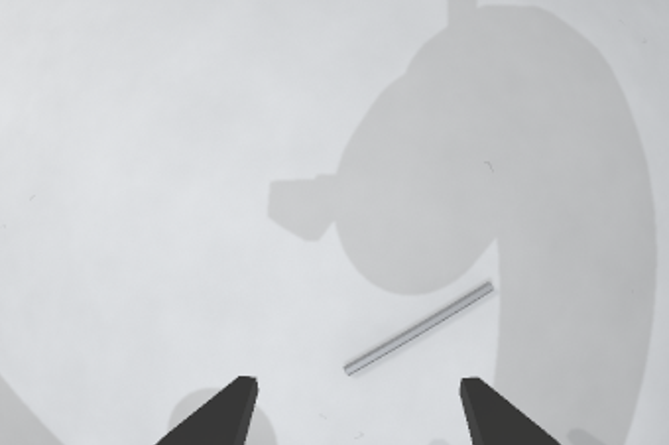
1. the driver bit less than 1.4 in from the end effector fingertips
nope
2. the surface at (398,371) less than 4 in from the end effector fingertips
yep
